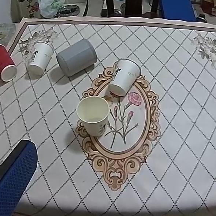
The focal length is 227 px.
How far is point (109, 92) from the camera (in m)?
0.651
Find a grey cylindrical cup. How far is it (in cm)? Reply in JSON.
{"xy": [76, 59], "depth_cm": 64.4}
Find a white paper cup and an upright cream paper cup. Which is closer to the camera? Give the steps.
White paper cup: pixel (125, 77), depth ~ 61.8 cm
Upright cream paper cup: pixel (92, 115), depth ~ 50.7 cm
Comparison: 50.7 < 61.8
Closer to the camera: upright cream paper cup
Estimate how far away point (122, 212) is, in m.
0.433
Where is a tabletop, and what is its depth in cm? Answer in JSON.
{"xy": [168, 159], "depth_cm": 52.0}
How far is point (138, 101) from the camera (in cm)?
63.4
